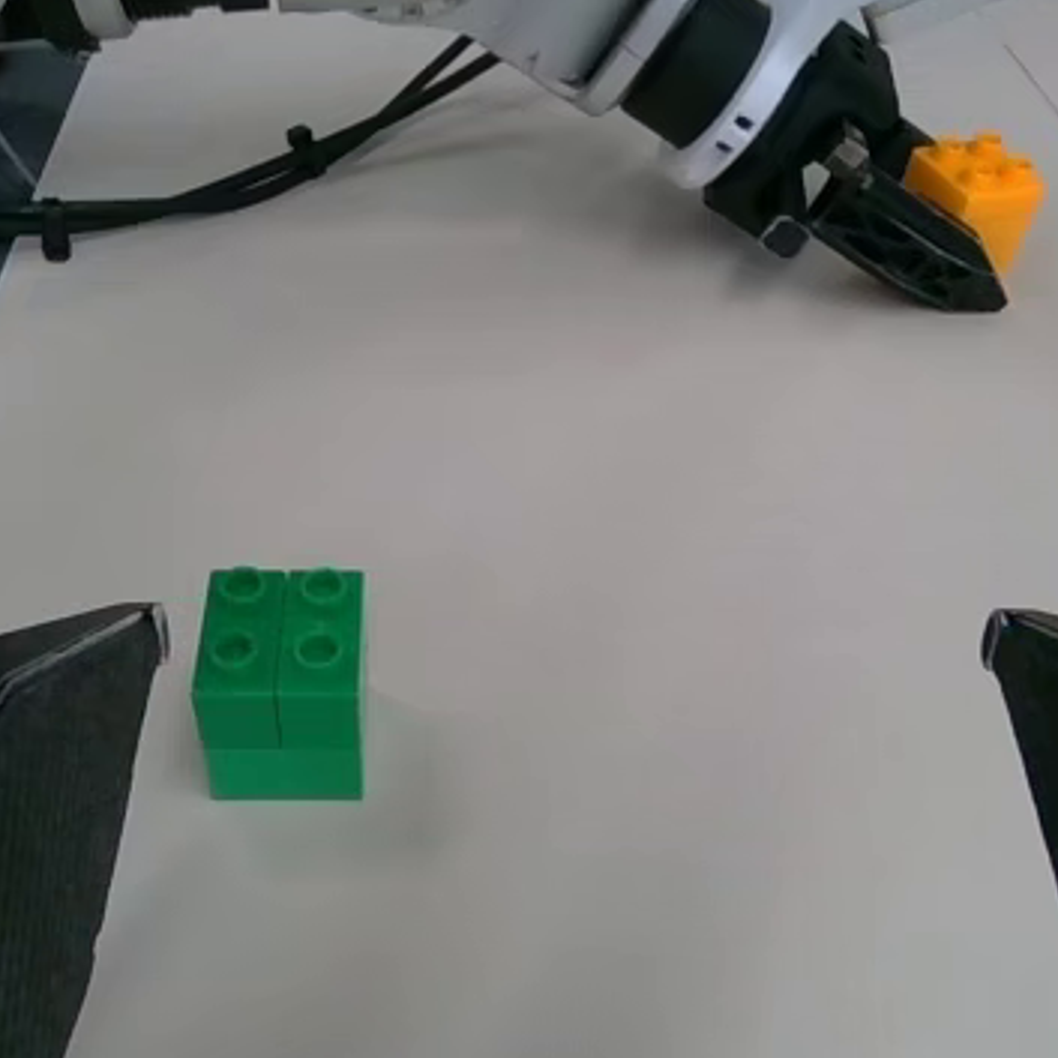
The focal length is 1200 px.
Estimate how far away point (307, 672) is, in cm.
21.3
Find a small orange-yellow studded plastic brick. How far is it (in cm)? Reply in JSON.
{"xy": [978, 181], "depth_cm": 36.6}
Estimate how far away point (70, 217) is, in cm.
36.6
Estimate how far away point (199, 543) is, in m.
0.284
